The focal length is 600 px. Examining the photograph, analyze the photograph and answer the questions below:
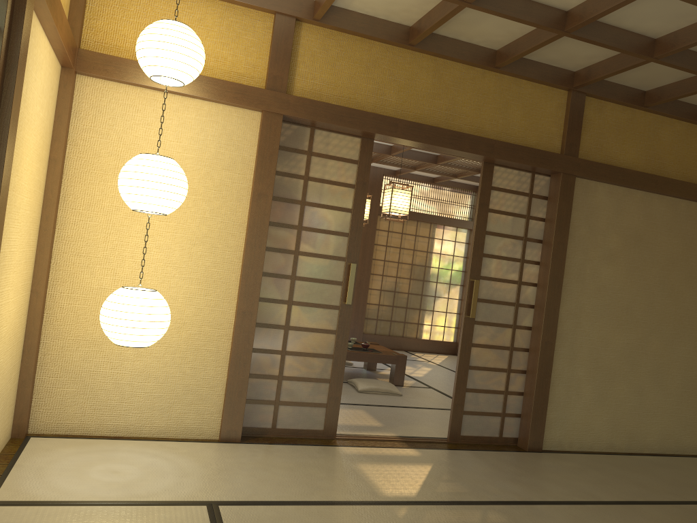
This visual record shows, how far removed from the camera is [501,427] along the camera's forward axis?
4.91 metres

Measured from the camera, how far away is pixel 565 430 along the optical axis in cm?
495

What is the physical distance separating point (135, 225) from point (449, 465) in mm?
2630

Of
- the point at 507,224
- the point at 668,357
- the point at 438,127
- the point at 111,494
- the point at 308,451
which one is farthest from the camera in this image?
the point at 668,357

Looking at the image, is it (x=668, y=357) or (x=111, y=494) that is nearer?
(x=111, y=494)

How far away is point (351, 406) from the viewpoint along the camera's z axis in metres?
5.51

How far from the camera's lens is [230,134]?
4.04 metres

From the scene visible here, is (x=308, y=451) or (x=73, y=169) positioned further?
(x=308, y=451)

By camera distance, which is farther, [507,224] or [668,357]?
[668,357]

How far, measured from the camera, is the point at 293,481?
3.44 metres

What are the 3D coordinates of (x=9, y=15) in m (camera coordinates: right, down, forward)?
(-1.30, -0.95, 2.32)

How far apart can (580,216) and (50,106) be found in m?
3.93

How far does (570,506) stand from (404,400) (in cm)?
260

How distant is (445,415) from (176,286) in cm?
293

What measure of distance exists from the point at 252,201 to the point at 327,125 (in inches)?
30.4

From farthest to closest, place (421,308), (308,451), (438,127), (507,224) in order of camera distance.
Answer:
(421,308)
(507,224)
(438,127)
(308,451)

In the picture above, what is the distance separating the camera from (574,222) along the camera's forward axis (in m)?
4.93

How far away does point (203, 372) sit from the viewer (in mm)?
4019

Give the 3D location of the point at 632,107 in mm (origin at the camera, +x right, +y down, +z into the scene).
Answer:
(2390, -1291, 5077)

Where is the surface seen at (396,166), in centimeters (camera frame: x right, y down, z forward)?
(73, -145, 922)

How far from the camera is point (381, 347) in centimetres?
743

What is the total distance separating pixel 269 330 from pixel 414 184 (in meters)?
6.50

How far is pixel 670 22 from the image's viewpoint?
149 inches
